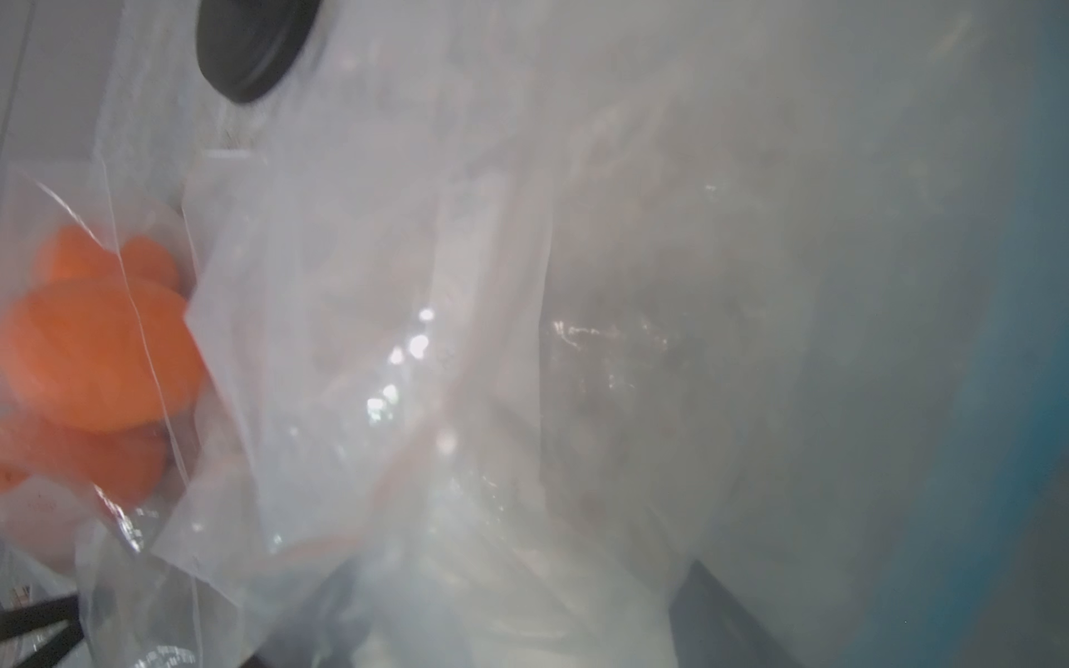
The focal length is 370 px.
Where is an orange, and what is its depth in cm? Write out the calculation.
Position in the image: (102, 365)
Opposite edges: (95, 278), (107, 431)
Size in pixels = √((107 − 95)² + (431 − 278)²) = 153 px
Actual size ≈ 7.5 cm
Distance from the camera = focal length × actual size ÷ size in pixels = 370 × 7.5 ÷ 153 = 18.1 cm
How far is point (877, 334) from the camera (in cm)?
9.9
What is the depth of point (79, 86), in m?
0.412
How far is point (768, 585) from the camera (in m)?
0.104
